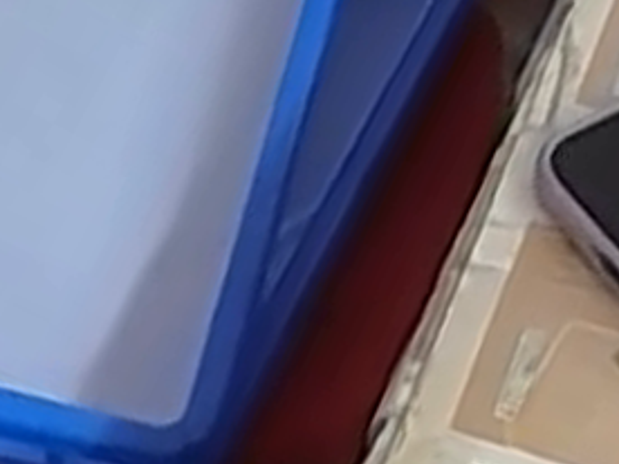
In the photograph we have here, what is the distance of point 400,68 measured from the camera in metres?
0.743

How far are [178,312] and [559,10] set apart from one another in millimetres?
317

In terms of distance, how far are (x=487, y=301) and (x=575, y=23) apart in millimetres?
90

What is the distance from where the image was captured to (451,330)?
37.1cm

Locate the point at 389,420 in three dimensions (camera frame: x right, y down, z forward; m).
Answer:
(0.016, 0.039, 0.359)

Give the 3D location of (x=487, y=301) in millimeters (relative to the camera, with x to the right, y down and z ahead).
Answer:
(39, 15, 376)

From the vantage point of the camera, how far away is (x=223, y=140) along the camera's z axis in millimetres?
752

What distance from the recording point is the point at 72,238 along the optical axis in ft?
2.455

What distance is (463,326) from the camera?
37.2 centimetres

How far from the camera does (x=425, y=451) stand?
351mm

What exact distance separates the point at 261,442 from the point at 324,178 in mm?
115

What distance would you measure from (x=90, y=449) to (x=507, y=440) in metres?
0.212

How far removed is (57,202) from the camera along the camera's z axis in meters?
0.752

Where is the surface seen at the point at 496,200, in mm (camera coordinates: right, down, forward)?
(42, -7, 394)

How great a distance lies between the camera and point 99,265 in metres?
0.739

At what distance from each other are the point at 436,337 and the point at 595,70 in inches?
3.43

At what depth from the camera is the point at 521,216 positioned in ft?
1.283
